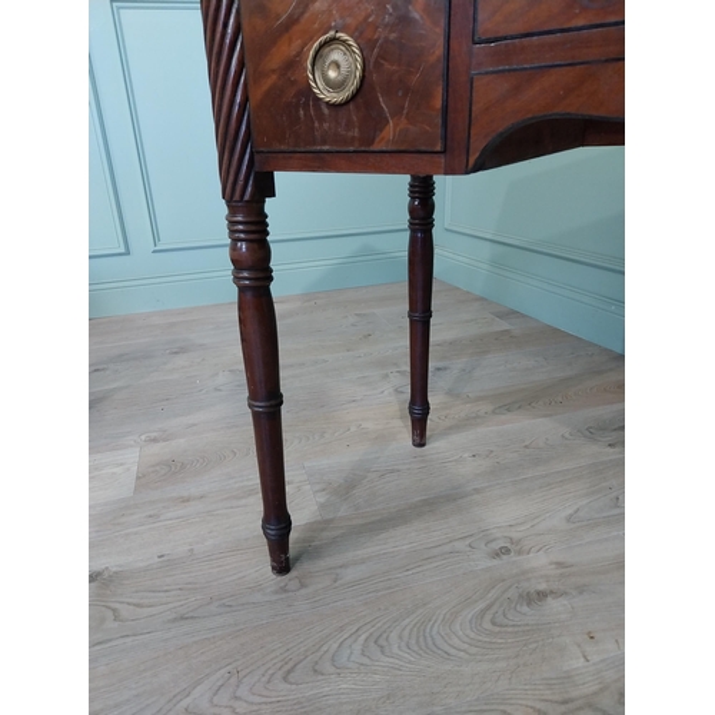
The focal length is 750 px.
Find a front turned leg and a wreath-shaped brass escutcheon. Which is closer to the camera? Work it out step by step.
Front turned leg: pixel (260, 368), depth ≈ 83.2 cm
Wreath-shaped brass escutcheon: pixel (335, 67), depth ≈ 70.4 cm
Compare the depths: 70.4 < 83.2
Answer: wreath-shaped brass escutcheon
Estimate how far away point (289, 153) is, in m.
0.760
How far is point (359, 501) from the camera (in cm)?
104.1
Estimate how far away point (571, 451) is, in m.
1.135
